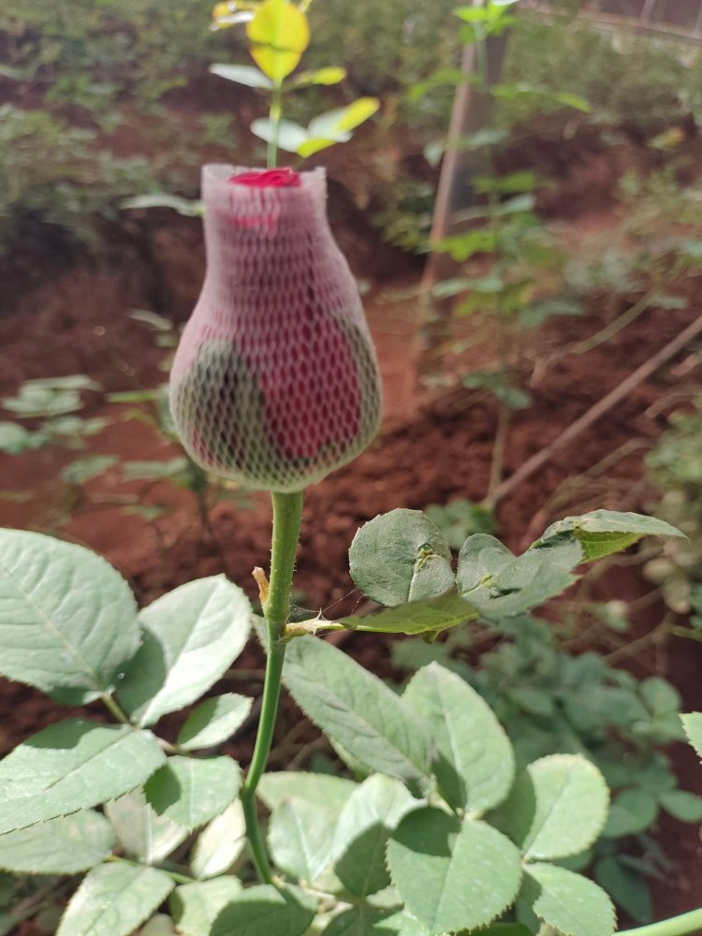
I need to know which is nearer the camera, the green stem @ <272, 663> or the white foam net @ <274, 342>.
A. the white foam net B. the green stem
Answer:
A.
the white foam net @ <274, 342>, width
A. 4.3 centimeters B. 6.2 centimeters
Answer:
A.
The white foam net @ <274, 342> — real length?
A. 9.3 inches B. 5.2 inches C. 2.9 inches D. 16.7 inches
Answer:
C.
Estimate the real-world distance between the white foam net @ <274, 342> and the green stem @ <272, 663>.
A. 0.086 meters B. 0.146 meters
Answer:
A.
